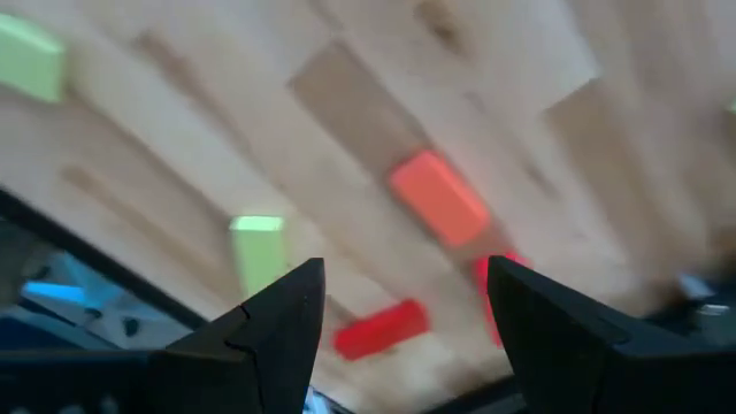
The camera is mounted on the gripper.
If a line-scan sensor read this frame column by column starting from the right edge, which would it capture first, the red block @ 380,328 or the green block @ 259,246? the red block
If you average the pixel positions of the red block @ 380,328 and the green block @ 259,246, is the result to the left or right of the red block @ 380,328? left
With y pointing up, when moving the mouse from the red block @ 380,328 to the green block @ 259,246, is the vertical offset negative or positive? positive
